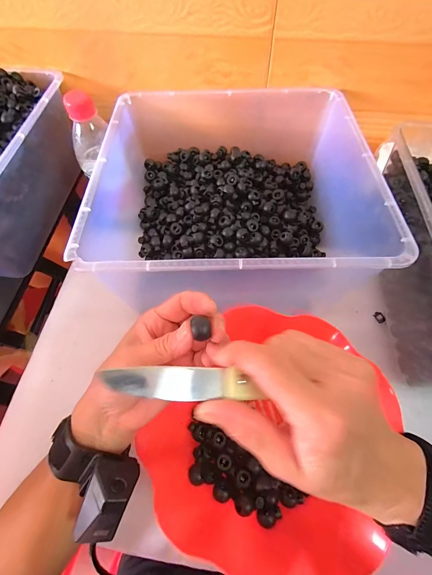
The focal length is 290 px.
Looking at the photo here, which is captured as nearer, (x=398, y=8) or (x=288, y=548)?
(x=288, y=548)

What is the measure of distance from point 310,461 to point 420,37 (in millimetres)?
464

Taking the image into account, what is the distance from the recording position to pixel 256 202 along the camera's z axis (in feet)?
1.334

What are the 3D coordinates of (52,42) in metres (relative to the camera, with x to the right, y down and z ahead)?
(-0.228, -0.343, 0.407)

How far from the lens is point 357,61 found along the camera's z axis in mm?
369

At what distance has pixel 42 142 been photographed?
0.399 meters

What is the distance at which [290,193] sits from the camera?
44.2 cm

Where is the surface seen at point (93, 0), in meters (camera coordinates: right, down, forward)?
(-0.150, -0.350, 0.354)

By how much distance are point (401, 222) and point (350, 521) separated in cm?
27.1

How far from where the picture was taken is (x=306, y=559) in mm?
233

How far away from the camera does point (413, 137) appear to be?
0.403m

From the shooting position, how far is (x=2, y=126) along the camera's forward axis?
14.82 inches

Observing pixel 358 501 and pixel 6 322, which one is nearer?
pixel 358 501

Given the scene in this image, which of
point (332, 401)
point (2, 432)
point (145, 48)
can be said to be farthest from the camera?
point (145, 48)

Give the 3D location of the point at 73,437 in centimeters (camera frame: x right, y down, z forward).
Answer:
(-11.6, 12.2, 23.7)

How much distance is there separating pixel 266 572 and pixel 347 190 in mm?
381

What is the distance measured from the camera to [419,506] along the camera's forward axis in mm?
171

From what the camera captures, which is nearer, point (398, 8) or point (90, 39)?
point (398, 8)

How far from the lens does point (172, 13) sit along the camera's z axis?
353 mm

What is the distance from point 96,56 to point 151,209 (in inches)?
9.49

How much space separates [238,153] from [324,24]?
0.561 ft

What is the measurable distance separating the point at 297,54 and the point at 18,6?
356 mm

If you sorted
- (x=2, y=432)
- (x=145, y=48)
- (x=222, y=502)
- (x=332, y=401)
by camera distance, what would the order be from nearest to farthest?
(x=332, y=401) < (x=222, y=502) < (x=2, y=432) < (x=145, y=48)
